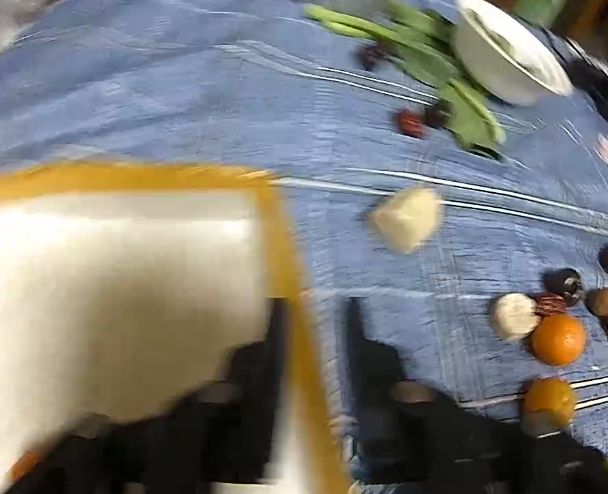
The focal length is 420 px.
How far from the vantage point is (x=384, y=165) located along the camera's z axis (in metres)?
0.279

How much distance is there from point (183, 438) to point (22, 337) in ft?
0.517

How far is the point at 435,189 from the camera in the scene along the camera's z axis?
282mm

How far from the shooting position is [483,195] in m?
0.291

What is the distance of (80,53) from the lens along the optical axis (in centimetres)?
27.0

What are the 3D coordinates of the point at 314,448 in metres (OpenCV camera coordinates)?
(0.004, 0.086, 0.163)

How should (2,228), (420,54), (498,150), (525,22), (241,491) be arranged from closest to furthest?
(241,491) → (2,228) → (498,150) → (420,54) → (525,22)

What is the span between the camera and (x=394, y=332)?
8.82 inches

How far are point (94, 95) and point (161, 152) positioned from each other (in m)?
0.073

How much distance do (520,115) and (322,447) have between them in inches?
14.51

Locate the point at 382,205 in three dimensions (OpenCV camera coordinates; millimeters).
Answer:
(49, -26, 259)

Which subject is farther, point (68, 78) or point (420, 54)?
point (420, 54)

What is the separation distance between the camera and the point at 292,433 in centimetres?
18.4

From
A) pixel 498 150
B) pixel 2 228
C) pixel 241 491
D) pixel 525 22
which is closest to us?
pixel 241 491

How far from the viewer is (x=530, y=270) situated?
0.268 meters

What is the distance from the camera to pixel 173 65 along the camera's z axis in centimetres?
28.8

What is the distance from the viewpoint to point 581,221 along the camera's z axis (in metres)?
0.306

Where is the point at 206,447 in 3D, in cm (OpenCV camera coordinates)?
(-1.8, 3.7, 6.9)

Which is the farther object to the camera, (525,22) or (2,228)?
(525,22)

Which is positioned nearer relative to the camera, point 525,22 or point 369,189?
point 369,189

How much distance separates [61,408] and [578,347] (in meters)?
0.286

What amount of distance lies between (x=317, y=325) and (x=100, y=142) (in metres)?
0.170

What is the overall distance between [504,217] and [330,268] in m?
0.144
